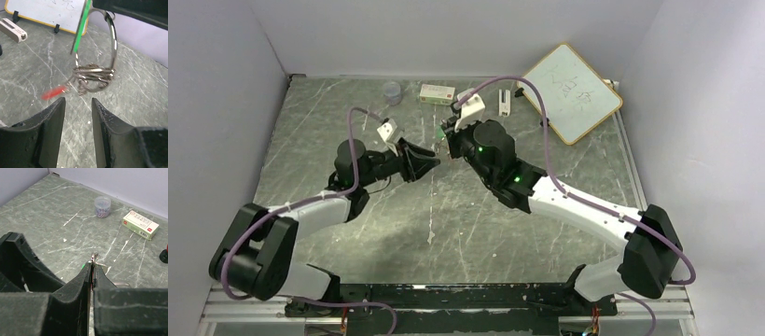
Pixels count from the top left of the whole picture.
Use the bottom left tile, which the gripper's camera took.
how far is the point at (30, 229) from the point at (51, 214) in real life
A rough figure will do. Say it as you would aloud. Ten centimetres.
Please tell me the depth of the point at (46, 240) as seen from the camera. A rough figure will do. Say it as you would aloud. Fifty-two centimetres.
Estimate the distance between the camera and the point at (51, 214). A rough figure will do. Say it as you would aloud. Fifty-nine centimetres.
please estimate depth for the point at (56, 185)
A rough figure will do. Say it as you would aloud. Sixty-nine centimetres.
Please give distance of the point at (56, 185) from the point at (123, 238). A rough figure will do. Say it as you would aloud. Forty-one centimetres.
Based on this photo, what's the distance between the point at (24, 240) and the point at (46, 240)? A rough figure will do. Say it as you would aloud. Thirty-two centimetres.
